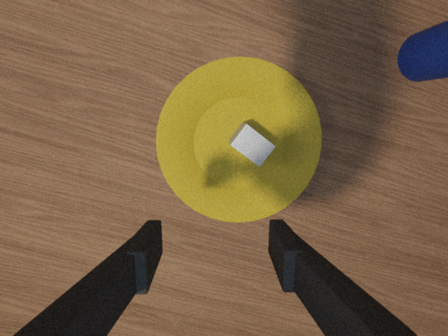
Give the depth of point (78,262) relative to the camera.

31.4 cm

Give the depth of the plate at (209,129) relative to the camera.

28.3 cm

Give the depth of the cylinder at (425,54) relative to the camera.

24.2 cm

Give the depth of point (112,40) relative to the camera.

26.7 cm

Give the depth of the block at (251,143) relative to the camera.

24.9 cm

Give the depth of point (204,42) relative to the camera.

27.0 cm

